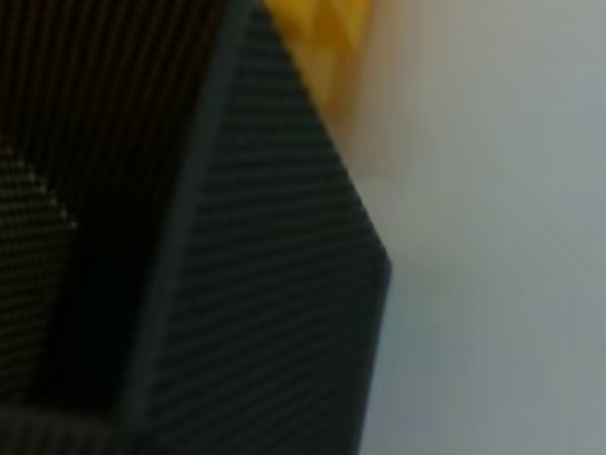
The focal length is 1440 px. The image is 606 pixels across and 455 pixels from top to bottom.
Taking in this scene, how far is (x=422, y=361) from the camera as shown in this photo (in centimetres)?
28.8

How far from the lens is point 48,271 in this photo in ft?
0.980

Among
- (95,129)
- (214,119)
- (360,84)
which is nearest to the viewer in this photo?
(214,119)

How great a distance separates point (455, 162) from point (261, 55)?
0.332 ft

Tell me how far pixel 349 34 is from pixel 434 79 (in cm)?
4.1

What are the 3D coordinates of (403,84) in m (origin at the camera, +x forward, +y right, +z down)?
(0.319, 0.022, -0.032)

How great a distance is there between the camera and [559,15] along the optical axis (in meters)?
0.317

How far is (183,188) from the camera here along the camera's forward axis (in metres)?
0.192

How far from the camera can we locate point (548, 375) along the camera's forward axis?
0.921ft

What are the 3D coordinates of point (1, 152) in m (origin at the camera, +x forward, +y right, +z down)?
(0.276, -0.058, -0.014)

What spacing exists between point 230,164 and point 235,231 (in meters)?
0.010

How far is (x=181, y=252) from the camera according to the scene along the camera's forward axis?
0.190 meters

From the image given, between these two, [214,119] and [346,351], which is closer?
[214,119]

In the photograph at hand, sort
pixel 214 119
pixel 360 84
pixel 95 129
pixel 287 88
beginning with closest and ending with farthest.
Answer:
pixel 214 119
pixel 287 88
pixel 95 129
pixel 360 84

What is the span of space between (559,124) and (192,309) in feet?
0.436

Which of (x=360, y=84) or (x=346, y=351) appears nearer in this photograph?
(x=346, y=351)

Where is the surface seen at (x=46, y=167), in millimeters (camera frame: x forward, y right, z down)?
(283, -51, -12)

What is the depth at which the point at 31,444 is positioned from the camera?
0.196 metres

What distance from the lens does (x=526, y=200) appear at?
0.299 meters

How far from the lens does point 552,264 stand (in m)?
0.291

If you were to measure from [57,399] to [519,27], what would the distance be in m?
0.127

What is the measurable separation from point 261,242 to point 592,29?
0.124 metres

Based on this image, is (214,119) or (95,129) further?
(95,129)
